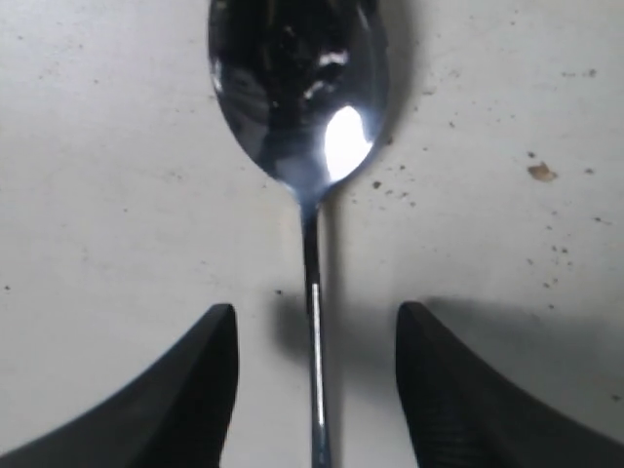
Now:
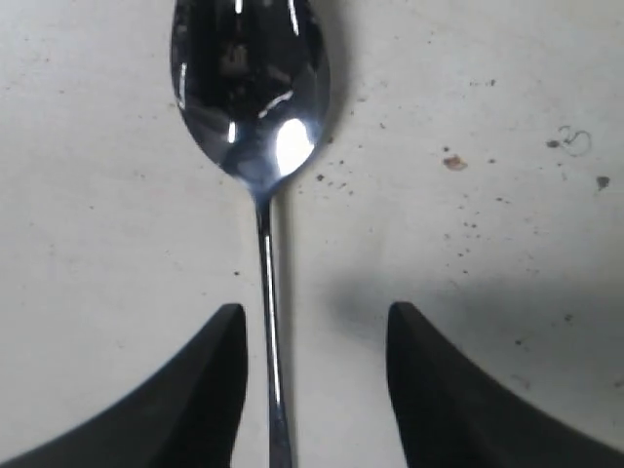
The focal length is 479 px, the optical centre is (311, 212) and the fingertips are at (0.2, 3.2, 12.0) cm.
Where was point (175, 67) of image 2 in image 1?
[212, 50]
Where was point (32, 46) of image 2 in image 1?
[65, 30]
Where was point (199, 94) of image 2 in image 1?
[238, 77]
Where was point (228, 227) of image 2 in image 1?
[270, 238]
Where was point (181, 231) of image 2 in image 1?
[218, 240]
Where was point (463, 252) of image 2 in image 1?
[550, 282]
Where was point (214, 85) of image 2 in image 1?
[254, 68]
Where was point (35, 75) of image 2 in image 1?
[69, 63]
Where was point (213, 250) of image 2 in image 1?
[252, 263]
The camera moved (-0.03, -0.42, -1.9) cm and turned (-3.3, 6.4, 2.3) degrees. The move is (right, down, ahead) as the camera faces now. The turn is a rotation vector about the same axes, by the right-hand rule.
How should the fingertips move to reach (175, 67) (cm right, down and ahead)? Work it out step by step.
Match in image 1: (212, 50)
Lens distortion: small
Corrected for the turn = (212, 50) rotated by (3.3, -6.4, -2.3) degrees = (144, 18)
Shift in y = 18 - 67 = -49 px
Pixels from centre = 18 - 212 = -194 px
Depth = (focal length · move down - pixels from centre · move ahead) / shift = (479 · (-0.42) - (-194) · (-1.9)) / (-49) = (-201.18 - 368.6) / (-49) = -569.78 / (-49) = 11.6 cm
Right of the camera = (x - centre x) · depth / focal length = (175 - 311) · 11.6 / 479 = -3.3 cm
Down from the camera = (y - centre y) · depth / focal length = (67 - 212) · 11.6 / 479 = -3.5 cm
From the fingertips = (right, down, depth) - fingertips = (-3.3, -3.5, 11.6) - (0.2, 3.2, 12.0) = (-3.5, -6.7, -0.4) cm
Between the fingers? no
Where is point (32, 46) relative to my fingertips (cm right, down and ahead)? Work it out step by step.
Match in image 1: (65, 30)
Lens distortion: small
Corrected for the turn = (65, 30) rotated by (3.3, -6.4, -2.3) degrees = (-23, -4)
Shift in x = -23 - 32 = -55 px
Pixels from centre = -23 - 311 = -334 px
Depth = (focal length · move right - pixels from centre · move ahead) / shift = (479 · (-0.03) - (-334) · (-1.9)) / (-55) = (-14.37 - 634.6) / (-55) = -648.97 / (-55) = 11.8 cm
Right of the camera = (x - centre x) · depth / focal length = (32 - 311) · 11.8 / 479 = -6.9 cm
Down from the camera = (y - centre y) · depth / focal length = (46 - 212) · 11.8 / 479 = -4.1 cm
From the fingertips = (right, down, depth) - fingertips = (-6.9, -4.1, 11.8) - (0.2, 3.2, 12.0) = (-7.1, -7.3, -0.2) cm
Between the fingers? no
